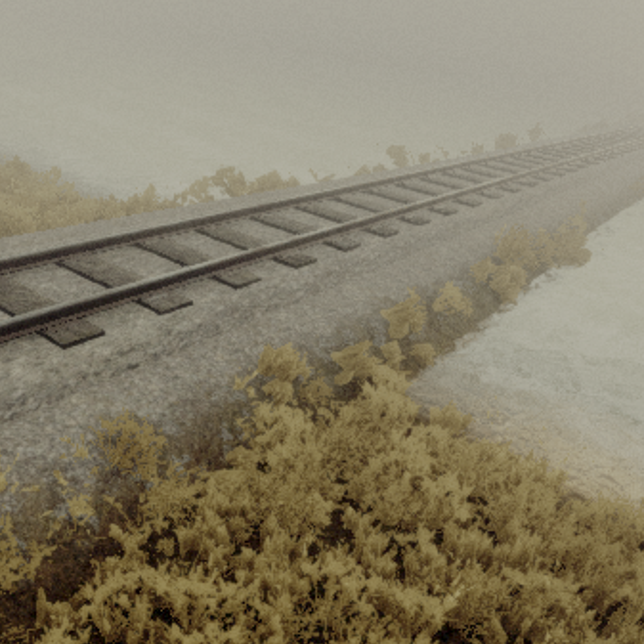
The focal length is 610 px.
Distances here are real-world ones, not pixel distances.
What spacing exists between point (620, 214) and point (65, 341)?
62.7ft

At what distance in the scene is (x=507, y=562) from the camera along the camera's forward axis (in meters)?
5.32

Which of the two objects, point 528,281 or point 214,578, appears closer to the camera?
point 214,578

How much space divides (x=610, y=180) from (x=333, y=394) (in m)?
18.9

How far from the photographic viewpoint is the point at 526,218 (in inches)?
620

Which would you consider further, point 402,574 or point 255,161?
point 255,161

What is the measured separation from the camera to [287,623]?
13.4 ft

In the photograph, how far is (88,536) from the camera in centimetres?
441

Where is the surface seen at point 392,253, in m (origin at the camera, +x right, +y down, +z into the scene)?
(1.13, -1.11, 11.22)

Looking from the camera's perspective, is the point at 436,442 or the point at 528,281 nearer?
the point at 436,442

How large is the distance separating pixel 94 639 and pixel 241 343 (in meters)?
3.98

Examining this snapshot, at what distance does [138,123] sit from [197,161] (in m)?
6.41

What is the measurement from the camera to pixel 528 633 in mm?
4700

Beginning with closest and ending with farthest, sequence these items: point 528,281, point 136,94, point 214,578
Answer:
point 214,578 → point 528,281 → point 136,94

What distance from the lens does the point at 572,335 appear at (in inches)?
450

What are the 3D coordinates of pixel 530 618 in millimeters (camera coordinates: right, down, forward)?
(1573, 2274, 4652)

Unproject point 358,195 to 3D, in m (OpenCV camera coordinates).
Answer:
(0.68, -2.69, 14.47)

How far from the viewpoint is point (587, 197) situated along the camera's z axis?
778 inches

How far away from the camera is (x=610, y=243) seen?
60.6 ft

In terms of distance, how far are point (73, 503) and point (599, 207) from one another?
1862 cm

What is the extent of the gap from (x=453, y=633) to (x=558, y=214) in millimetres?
14296

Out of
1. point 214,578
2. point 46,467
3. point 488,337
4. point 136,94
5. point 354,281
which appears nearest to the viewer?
point 214,578
